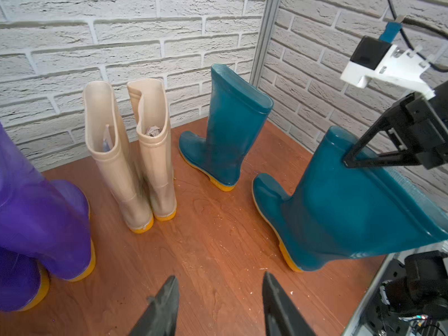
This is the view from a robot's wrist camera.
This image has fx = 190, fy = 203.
How much do the fingers need to go left or right to get in line with the beige boot at 115,161?
Answer:
141mm left
Relative to where the hand is now, is the purple boot at 27,212 left or right?
Answer:
left
What distance along the pointing axis separates the jaws from the purple boot at 27,212?
Answer:
107mm
What's the depth of the beige boot at 115,161 in this frame?
Answer:
249mm
